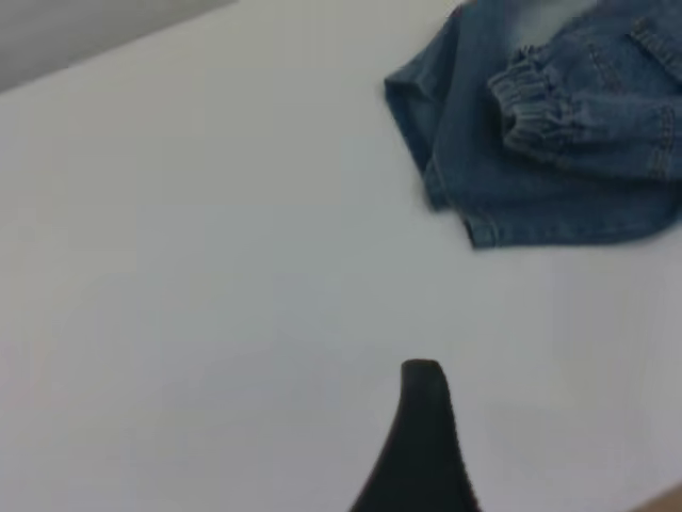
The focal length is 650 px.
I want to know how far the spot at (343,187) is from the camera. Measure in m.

That's 0.56 m.

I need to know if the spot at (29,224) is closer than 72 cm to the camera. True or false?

true

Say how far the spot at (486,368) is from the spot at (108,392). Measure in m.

It comes to 0.28 m.

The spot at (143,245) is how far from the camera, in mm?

Its depth is about 550 mm.

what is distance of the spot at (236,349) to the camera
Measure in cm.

Estimated at 50 cm.

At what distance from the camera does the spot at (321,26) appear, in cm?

It's roughly 65 cm from the lens.

